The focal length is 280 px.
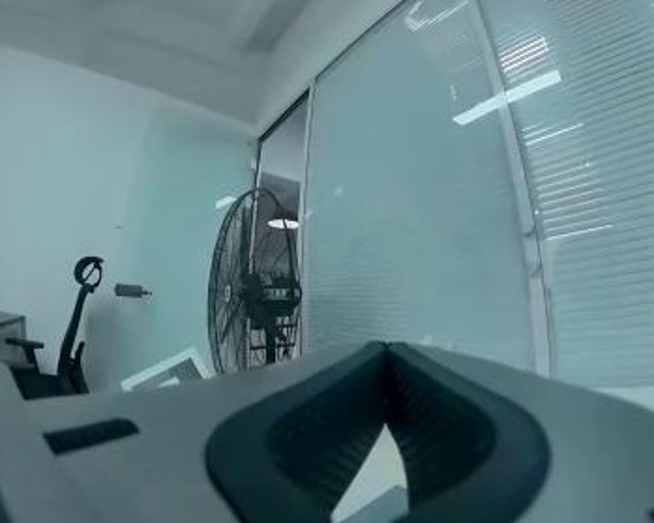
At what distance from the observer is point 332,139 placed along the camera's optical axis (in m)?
1.156

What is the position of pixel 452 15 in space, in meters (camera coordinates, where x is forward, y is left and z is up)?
(0.665, -0.396, 0.819)

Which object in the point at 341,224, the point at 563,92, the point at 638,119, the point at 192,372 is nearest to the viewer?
the point at 192,372

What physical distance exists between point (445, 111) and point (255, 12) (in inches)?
72.95

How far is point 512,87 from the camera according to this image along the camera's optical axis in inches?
21.07

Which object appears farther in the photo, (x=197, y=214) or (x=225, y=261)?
(x=197, y=214)

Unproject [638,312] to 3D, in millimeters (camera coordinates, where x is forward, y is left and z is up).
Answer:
(337, -554, -125)

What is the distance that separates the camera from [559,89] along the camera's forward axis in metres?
0.440

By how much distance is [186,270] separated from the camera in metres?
1.653

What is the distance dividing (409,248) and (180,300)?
4.558 ft

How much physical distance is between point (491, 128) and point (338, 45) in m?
1.041

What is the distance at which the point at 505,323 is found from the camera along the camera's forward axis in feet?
1.852

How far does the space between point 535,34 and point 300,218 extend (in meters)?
1.130

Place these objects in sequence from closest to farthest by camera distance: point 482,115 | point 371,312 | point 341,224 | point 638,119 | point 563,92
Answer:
point 638,119 < point 563,92 < point 482,115 < point 371,312 < point 341,224

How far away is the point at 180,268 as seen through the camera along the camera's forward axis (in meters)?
1.640

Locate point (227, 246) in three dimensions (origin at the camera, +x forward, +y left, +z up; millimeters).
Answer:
(1112, 389, 52)

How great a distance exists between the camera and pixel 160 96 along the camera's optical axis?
1.615 meters

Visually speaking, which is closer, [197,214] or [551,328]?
[551,328]

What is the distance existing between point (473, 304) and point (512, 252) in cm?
16.1

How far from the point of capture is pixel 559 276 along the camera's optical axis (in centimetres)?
47.0

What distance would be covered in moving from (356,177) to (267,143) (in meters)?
1.158

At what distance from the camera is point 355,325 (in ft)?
3.202

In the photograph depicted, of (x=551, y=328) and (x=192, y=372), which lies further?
(x=551, y=328)
